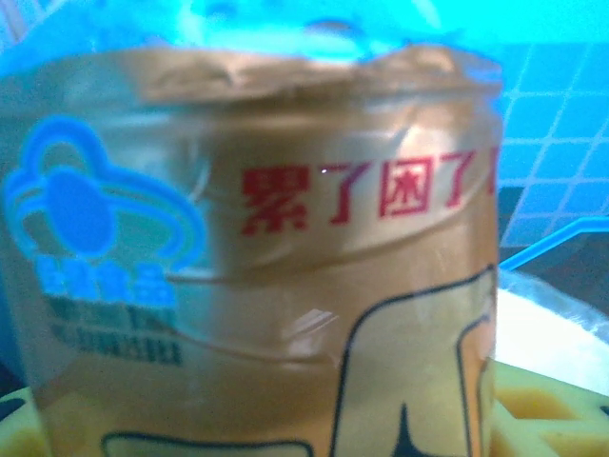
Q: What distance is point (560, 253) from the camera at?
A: Roughly 346 millimeters from the viewpoint.
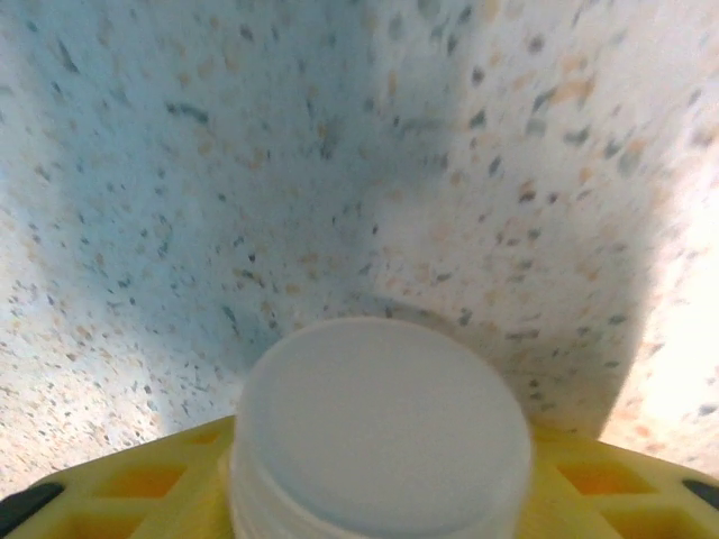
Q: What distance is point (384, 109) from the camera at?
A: Roughly 64 millimeters from the viewpoint.
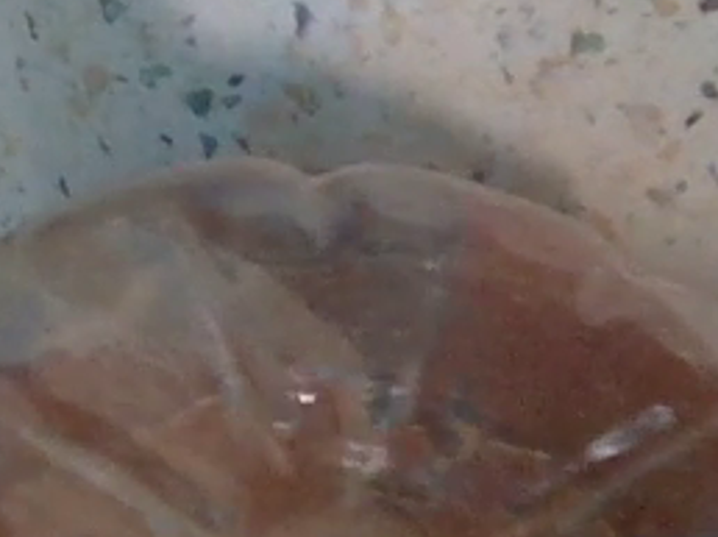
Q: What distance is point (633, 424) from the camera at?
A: Roughly 69 millimeters from the viewpoint.
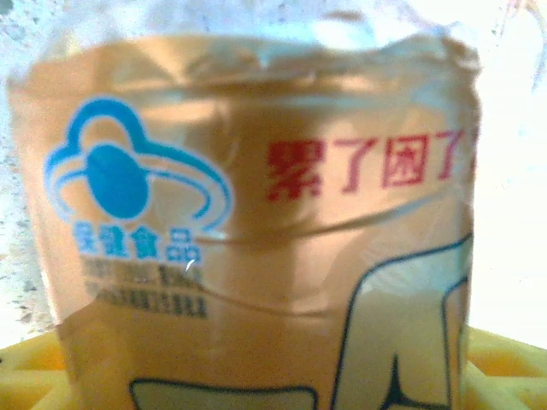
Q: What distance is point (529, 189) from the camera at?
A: Roughly 189 millimeters from the viewpoint.
